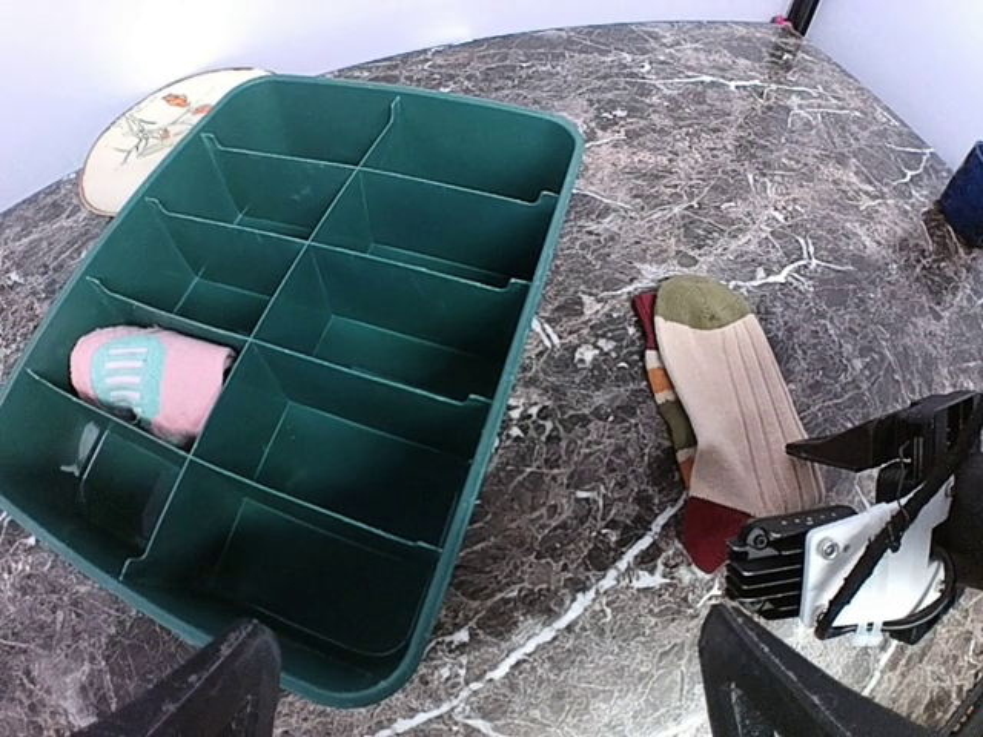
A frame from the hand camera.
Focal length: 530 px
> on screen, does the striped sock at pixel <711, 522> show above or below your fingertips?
Above.
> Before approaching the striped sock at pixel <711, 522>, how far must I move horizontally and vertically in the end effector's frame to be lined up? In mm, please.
115mm to the right and 81mm down.
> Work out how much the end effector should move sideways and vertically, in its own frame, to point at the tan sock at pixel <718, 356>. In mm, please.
138mm to the right and 23mm down.
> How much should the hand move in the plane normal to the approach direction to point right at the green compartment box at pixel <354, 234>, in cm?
8cm to the left and 4cm up.
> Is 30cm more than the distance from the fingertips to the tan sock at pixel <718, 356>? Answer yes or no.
Yes.
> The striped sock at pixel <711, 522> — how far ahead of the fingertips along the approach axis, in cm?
13cm.
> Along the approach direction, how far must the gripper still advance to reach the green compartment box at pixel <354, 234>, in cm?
24cm.
